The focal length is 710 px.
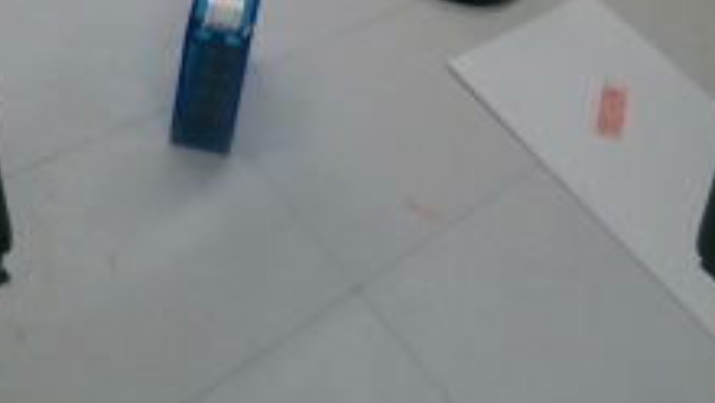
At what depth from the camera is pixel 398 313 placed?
0.229 m

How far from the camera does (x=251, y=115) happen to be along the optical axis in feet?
0.838

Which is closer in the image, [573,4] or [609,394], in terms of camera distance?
[609,394]

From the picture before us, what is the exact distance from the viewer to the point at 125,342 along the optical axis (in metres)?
0.198

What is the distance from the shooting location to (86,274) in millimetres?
206

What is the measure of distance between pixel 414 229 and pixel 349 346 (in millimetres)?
51

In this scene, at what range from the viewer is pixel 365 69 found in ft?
0.932

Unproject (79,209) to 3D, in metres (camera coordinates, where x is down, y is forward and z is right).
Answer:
(0.003, 0.216, -0.088)

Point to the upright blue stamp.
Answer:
(219, 43)

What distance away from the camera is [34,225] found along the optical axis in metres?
0.209

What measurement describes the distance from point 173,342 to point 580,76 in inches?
8.37

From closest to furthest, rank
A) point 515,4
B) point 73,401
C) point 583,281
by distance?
point 73,401 → point 583,281 → point 515,4

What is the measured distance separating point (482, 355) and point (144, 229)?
11.5 cm

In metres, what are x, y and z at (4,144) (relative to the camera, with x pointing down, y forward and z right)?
(-0.018, 0.221, -0.115)

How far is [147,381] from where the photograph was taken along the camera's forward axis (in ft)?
0.638

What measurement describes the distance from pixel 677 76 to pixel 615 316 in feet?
0.463

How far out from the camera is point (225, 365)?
203mm

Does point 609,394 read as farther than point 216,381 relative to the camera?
Yes
